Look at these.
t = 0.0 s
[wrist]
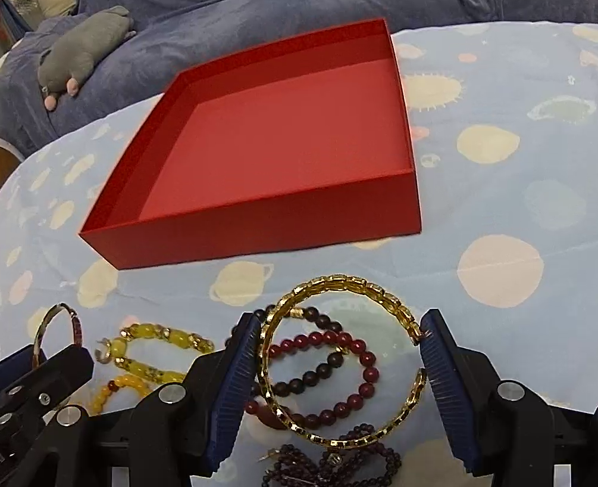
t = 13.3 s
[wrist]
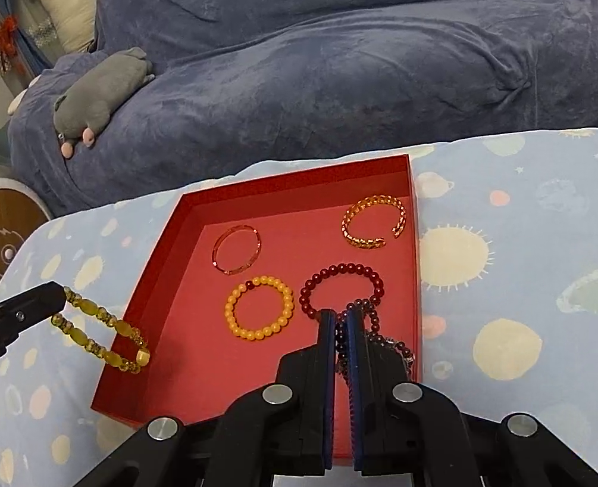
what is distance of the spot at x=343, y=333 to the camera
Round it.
I'd estimate 5 inches.
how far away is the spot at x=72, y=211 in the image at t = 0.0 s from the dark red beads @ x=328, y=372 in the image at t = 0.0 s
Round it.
Close to 14 inches.
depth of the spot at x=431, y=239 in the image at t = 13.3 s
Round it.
Roughly 11 inches from the viewpoint.
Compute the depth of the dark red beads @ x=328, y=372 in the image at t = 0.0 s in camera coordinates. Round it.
Depth: 7 inches.
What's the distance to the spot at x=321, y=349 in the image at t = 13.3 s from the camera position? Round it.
Its depth is about 4 inches.
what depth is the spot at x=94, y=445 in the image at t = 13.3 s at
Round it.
11 inches or so.
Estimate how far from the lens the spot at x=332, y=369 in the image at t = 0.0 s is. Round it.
Maybe 7 inches.
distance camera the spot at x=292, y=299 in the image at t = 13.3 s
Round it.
Estimated at 12 inches.
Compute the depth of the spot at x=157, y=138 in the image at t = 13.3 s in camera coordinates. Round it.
It's 36 inches away.
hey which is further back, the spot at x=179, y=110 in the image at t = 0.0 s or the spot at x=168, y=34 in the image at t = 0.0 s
The spot at x=168, y=34 in the image at t = 0.0 s is deeper.
